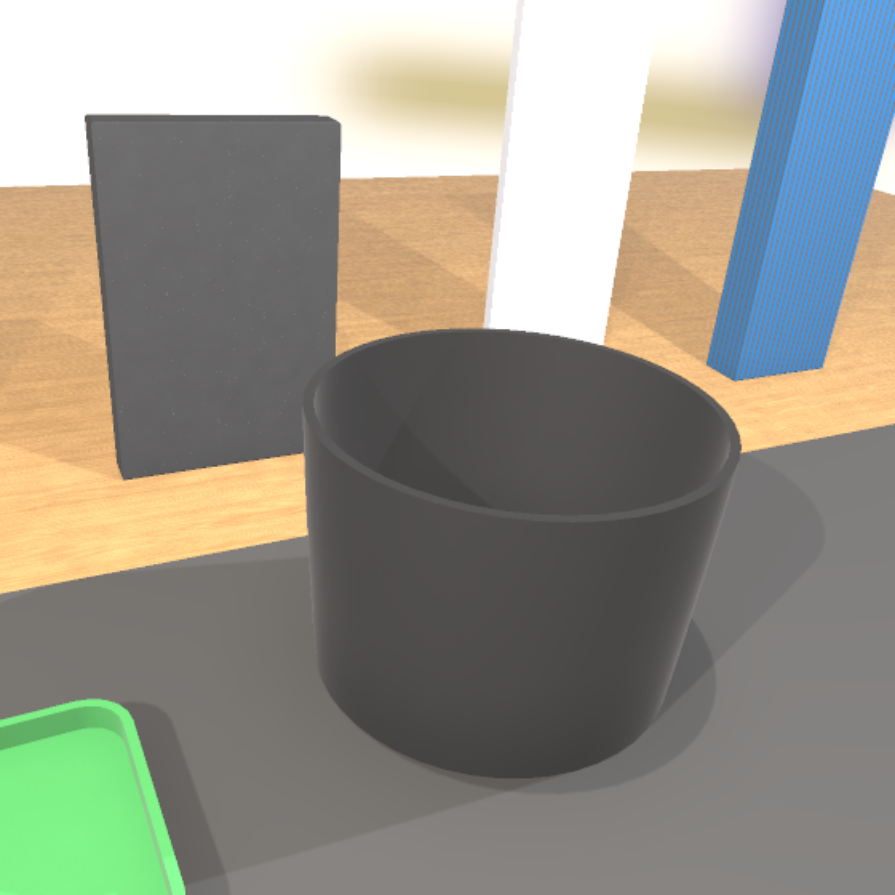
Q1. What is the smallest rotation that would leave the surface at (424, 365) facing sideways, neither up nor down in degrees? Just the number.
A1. 2

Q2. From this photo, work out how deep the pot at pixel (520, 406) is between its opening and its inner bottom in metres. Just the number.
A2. 0.089

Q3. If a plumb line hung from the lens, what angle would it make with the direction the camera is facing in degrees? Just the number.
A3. 62

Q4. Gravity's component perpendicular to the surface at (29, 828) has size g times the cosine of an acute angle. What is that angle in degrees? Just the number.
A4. 0

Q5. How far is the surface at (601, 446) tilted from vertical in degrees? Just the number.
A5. 3

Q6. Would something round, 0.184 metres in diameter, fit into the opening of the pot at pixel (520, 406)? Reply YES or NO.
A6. NO.

